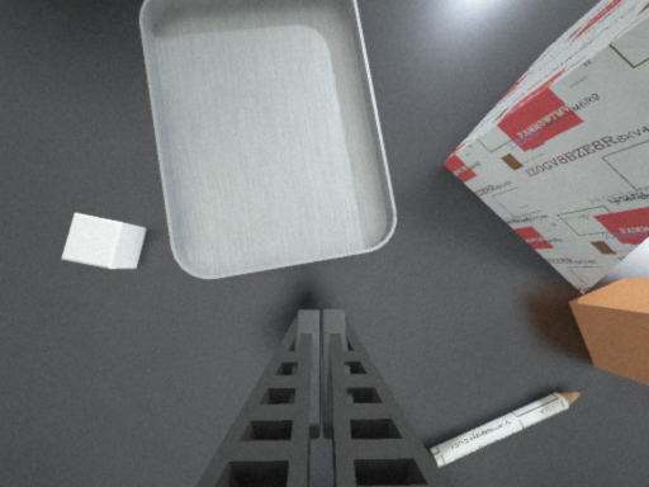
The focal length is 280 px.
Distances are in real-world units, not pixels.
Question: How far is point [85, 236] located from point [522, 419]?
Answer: About 10.3 inches

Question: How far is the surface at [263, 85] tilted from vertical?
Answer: About 90 degrees

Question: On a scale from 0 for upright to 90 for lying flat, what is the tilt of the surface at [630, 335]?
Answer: About 0 degrees

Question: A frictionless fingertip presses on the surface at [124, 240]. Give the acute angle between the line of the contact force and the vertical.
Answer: About 89 degrees

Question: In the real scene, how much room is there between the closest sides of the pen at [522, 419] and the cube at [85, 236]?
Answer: About 7.7 inches

